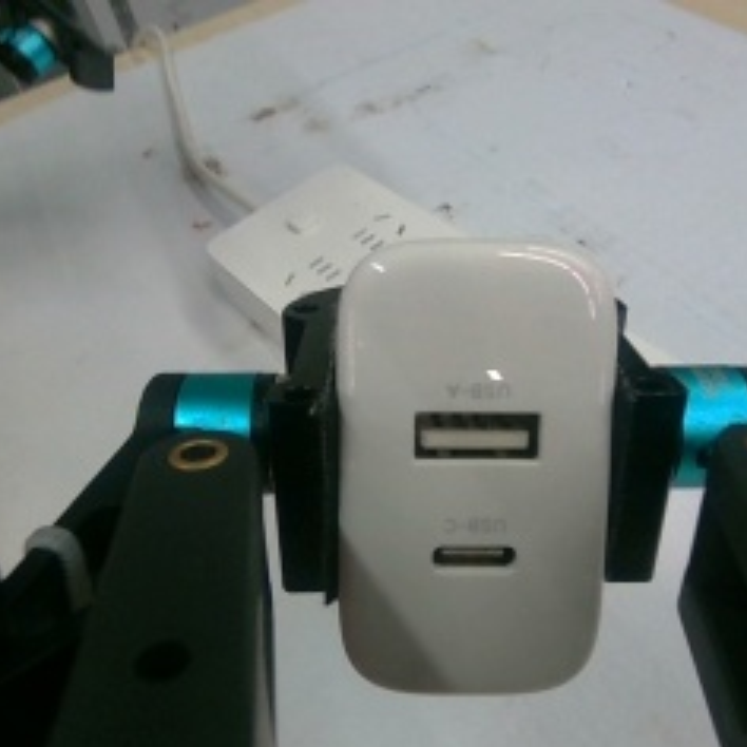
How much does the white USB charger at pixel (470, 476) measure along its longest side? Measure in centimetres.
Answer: around 6.1 centimetres
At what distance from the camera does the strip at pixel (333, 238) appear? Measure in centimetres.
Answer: around 31.7 centimetres
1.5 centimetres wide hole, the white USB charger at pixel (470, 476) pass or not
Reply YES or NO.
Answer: NO
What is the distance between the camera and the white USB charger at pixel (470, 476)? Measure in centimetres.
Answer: around 9.0 centimetres
